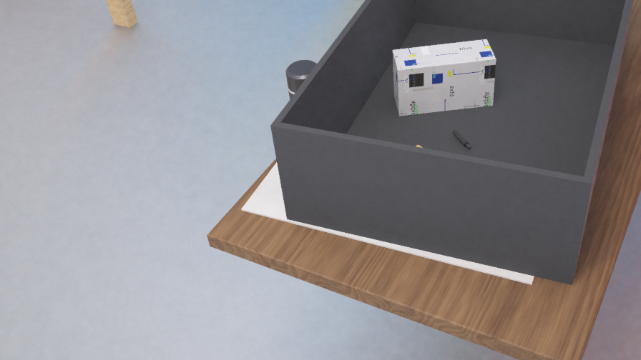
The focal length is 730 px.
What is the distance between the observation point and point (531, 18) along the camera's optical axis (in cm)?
135.1

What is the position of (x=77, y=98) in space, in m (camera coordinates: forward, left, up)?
(2.537, 0.844, 0.282)

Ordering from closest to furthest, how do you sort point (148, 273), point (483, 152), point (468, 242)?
point (468, 242) < point (483, 152) < point (148, 273)

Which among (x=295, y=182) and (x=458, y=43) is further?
(x=458, y=43)

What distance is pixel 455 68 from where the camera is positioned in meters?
1.17

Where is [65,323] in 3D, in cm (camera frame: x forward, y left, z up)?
(177.1, 61.8, -34.8)

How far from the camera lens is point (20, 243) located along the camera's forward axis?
2.00 metres

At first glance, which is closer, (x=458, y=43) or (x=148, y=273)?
(x=458, y=43)

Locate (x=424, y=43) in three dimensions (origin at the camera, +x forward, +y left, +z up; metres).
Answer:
(1.389, -0.198, 0.259)

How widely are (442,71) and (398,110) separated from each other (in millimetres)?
105

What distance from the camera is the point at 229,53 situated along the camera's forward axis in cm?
267.5

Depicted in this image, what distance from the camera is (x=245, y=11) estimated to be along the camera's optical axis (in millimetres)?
2909

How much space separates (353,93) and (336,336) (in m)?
0.69

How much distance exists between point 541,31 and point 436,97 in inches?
12.10

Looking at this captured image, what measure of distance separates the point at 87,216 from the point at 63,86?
74.8 cm

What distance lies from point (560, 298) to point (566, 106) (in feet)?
1.34

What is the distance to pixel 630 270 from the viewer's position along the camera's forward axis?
67.97 inches

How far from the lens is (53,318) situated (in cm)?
178.7

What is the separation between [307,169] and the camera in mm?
977

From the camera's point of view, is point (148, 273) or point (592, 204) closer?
point (592, 204)

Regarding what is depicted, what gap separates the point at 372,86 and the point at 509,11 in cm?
31.3

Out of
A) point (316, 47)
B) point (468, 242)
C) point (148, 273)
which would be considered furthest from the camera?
point (316, 47)

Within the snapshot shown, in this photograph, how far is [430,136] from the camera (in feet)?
3.85
